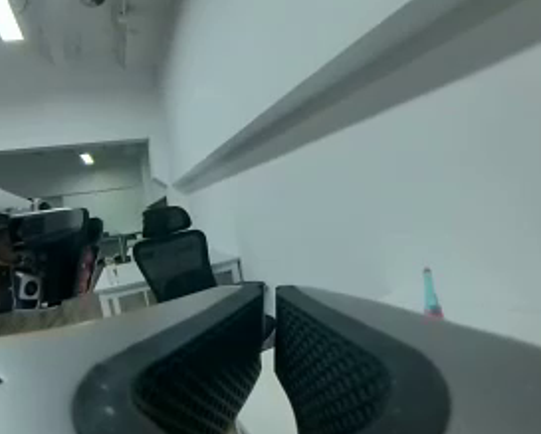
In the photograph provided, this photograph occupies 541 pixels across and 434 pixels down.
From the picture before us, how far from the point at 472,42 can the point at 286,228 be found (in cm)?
110.7

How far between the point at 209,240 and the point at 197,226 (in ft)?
1.297

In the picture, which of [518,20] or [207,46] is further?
[207,46]

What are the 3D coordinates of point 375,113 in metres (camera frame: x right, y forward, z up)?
(0.311, 0.814, 0.291)

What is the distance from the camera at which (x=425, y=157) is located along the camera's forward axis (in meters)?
0.710

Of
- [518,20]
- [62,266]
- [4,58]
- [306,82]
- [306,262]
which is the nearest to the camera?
[62,266]

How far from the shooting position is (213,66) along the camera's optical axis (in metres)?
1.489

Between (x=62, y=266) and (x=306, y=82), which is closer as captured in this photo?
(x=62, y=266)

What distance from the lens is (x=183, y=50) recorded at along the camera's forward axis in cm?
202.3

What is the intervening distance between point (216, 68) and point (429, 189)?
1.233m

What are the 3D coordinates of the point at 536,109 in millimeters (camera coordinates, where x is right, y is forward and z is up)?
(518, 445, 176)

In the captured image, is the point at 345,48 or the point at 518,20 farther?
the point at 345,48

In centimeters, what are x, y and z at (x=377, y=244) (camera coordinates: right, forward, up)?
(33.9, 94.9, -9.5)

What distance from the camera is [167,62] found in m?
2.634

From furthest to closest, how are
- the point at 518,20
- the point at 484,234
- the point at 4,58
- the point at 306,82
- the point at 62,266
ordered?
the point at 4,58 → the point at 306,82 → the point at 484,234 → the point at 518,20 → the point at 62,266

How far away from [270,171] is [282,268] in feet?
1.687

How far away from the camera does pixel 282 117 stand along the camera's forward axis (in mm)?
1272

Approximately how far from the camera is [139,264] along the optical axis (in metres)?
1.649

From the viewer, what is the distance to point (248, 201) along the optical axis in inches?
71.01

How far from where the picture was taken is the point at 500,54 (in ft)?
1.532

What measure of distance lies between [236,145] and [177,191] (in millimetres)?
2098

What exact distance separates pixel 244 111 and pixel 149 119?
2.678m

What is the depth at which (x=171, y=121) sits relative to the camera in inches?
111.66
